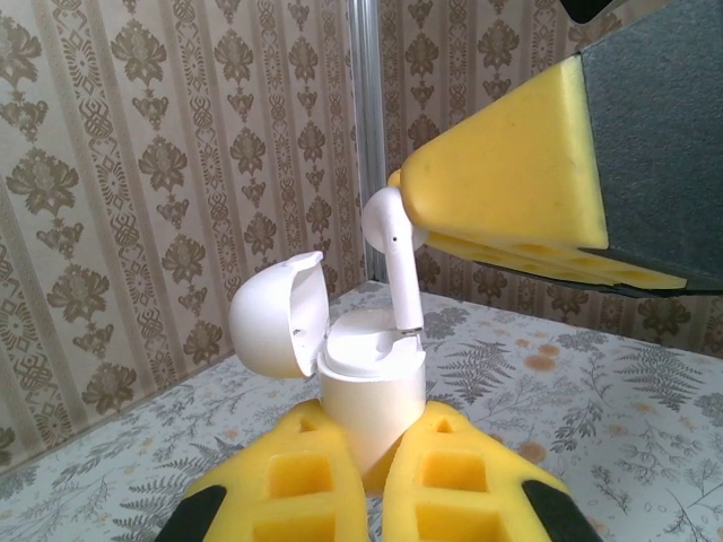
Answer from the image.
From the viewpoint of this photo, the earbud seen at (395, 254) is 0.089 m away.
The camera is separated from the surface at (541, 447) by 0.461 m.
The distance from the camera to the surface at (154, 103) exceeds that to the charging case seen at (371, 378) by 0.492 m.
